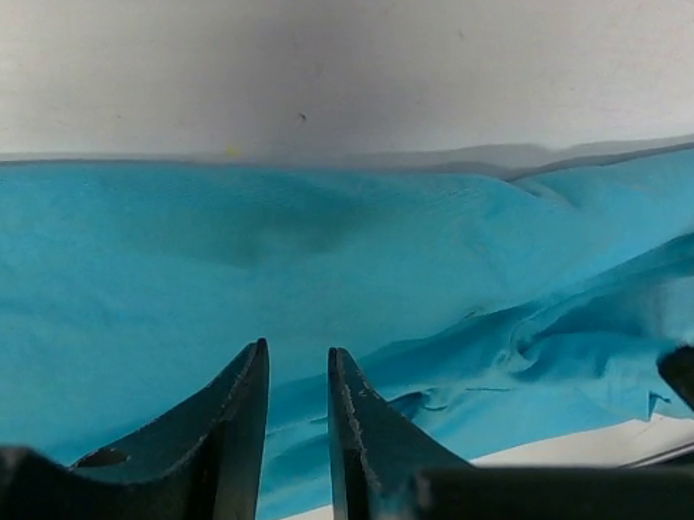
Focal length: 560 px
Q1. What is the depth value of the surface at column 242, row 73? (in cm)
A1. 14.2

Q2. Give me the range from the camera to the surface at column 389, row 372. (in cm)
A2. 22.8

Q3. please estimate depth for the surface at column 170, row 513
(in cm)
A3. 5.1

